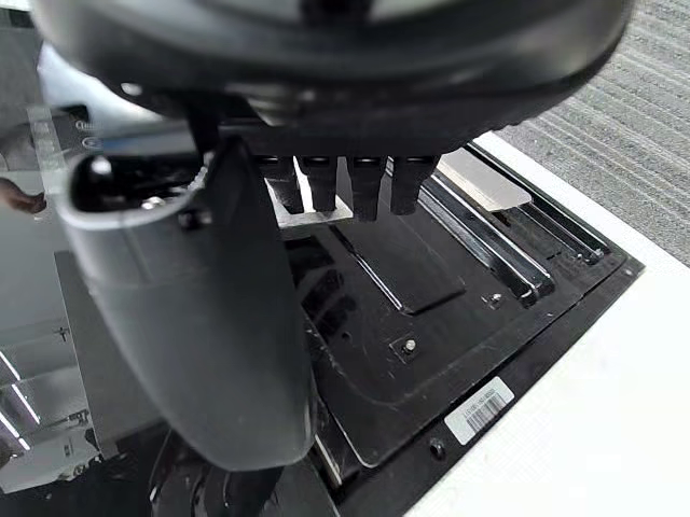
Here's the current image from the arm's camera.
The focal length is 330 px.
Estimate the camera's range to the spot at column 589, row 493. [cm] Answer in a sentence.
Looking through the camera, the spot at column 589, row 493 is about 14.9 cm away.
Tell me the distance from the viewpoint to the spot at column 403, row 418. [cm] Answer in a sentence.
From where the picture was taken, the spot at column 403, row 418 is about 14.5 cm away.
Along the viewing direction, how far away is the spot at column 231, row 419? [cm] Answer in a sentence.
In camera coordinates, the spot at column 231, row 419 has a depth of 5.9 cm.
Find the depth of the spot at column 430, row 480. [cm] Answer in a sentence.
Along the camera's viewing axis, the spot at column 430, row 480 is 13.3 cm out.
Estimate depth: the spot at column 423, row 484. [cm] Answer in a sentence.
The distance between the lens and the spot at column 423, row 484 is 13.1 cm.
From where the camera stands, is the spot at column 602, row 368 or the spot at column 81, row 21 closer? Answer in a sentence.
Of the spot at column 602, row 368 and the spot at column 81, row 21, the lower depth value goes to the spot at column 81, row 21.
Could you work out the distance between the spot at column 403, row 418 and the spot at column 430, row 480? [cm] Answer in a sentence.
Taking depth into account, the spot at column 403, row 418 and the spot at column 430, row 480 are 2.5 cm apart.
